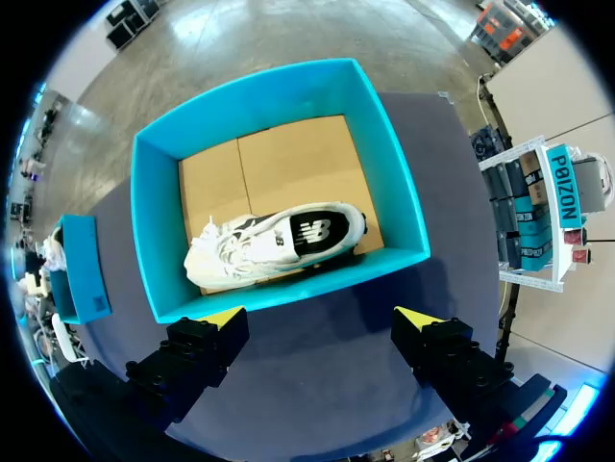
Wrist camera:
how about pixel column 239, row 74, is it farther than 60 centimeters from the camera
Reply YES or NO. YES.
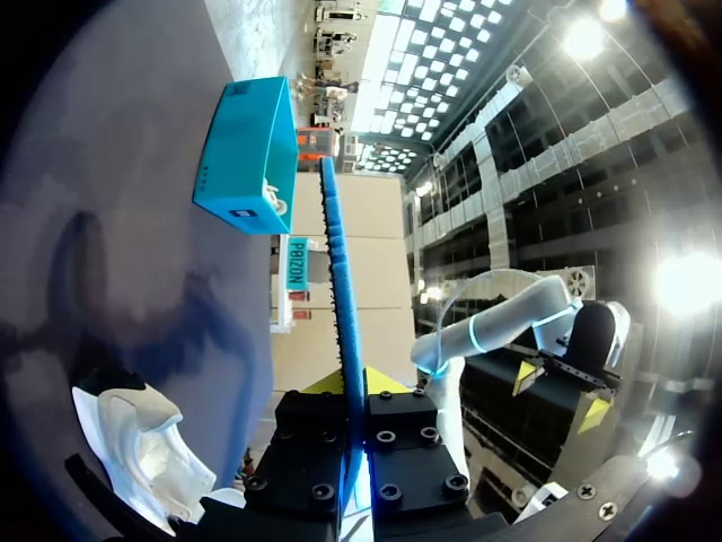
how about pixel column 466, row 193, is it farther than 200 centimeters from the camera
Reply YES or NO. YES.
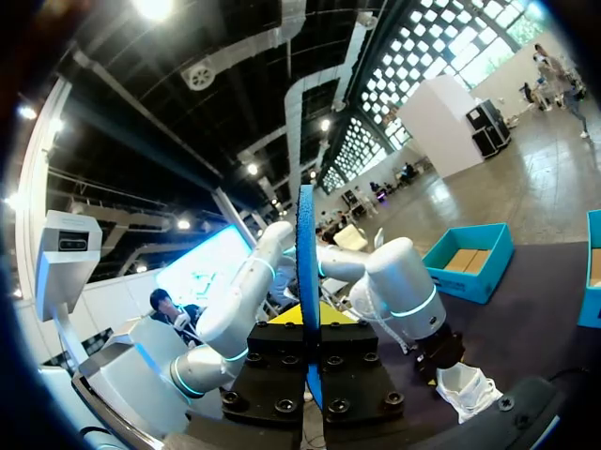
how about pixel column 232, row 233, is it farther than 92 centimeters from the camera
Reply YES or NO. YES.
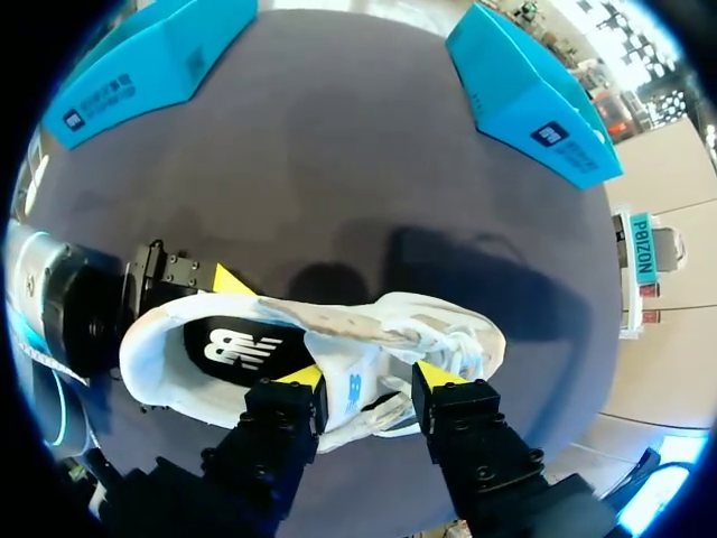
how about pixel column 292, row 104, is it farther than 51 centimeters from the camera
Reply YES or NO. NO.
